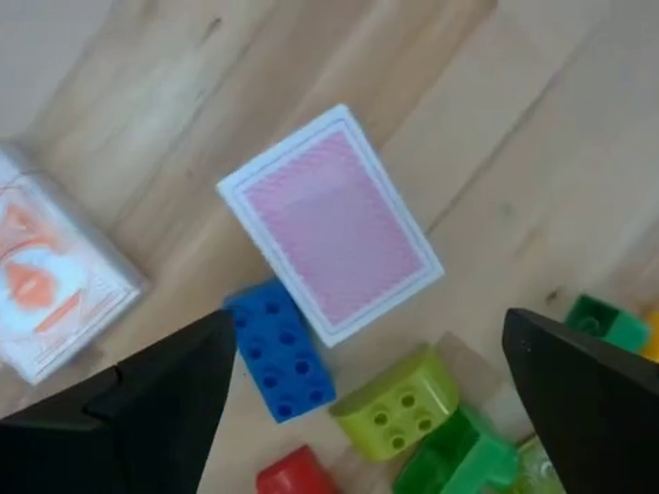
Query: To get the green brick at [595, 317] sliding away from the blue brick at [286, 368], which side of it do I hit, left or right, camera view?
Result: left
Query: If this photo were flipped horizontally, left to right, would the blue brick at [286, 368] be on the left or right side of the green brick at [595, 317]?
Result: right
